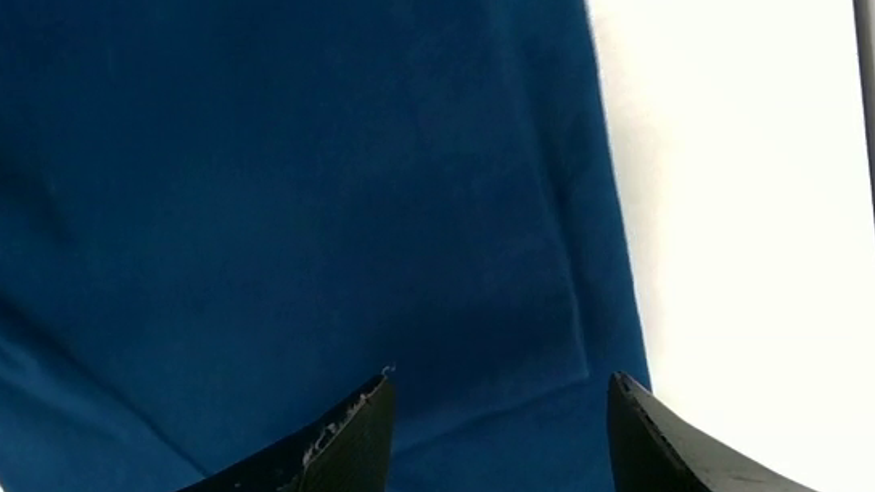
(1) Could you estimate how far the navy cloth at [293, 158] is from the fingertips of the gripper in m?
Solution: 0.084
